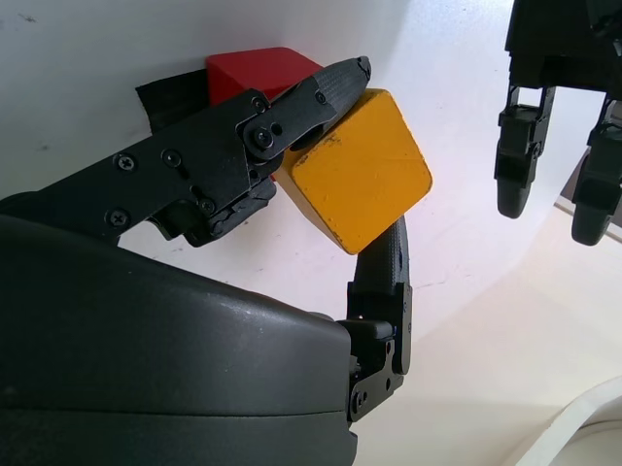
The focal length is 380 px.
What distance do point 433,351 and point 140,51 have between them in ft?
2.71

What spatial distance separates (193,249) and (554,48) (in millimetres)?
243

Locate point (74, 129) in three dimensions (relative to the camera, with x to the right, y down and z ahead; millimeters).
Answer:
(-108, -46, 167)

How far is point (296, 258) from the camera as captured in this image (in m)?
0.33

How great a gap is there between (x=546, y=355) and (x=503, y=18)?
836 millimetres

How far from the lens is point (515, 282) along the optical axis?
0.90 meters

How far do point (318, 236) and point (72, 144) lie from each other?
0.20m

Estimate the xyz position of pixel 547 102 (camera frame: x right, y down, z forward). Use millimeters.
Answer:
(144, -83, 239)

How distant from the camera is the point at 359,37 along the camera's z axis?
23.4cm

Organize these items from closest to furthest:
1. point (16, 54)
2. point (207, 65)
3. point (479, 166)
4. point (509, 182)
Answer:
1. point (16, 54)
2. point (207, 65)
3. point (509, 182)
4. point (479, 166)

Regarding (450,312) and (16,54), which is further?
(450,312)

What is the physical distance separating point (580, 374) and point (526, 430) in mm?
198

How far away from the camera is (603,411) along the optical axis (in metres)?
0.84

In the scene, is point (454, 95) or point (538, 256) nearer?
point (454, 95)

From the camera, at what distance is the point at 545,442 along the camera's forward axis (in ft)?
2.42

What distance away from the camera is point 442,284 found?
0.63 metres

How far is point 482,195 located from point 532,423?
0.65 m

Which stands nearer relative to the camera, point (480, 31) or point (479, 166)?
point (480, 31)

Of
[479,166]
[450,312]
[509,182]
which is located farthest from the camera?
[450,312]

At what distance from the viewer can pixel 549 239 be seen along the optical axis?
0.91 meters

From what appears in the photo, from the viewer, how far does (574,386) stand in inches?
35.14

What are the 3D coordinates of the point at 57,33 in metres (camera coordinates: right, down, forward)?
(-0.100, -0.077, 0.145)

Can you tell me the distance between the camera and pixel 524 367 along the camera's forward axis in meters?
0.88
